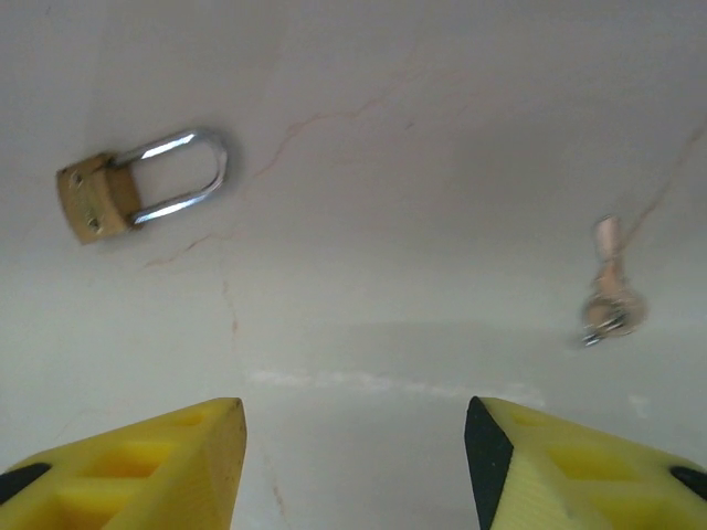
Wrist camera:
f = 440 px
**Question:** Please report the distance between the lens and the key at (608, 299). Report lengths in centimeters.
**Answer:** 12.4 cm

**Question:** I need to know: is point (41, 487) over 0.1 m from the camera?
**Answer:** Nope

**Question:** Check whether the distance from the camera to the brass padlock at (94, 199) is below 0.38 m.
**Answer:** Yep

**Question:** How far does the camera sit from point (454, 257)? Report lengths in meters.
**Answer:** 0.135 m

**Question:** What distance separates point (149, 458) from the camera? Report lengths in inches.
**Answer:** 2.8 in

